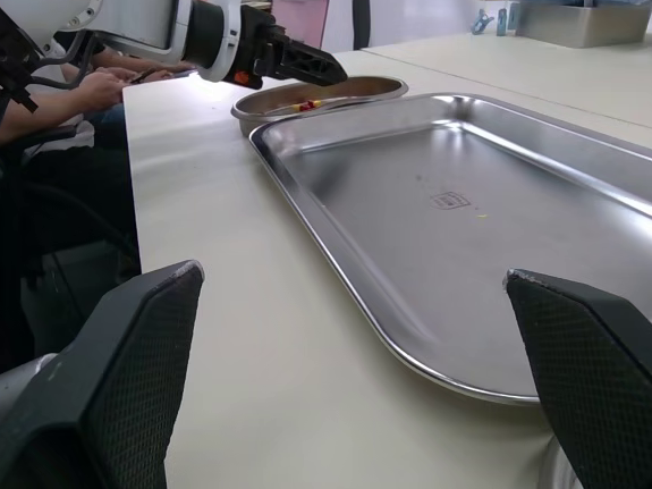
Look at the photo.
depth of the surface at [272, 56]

38.2 centimetres from the camera.

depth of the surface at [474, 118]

39.2 centimetres from the camera.

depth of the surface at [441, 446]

14.5 centimetres from the camera.

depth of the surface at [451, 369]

14.7 centimetres from the camera.

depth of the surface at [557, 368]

8.3 centimetres from the camera.

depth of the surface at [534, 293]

9.3 centimetres from the camera.

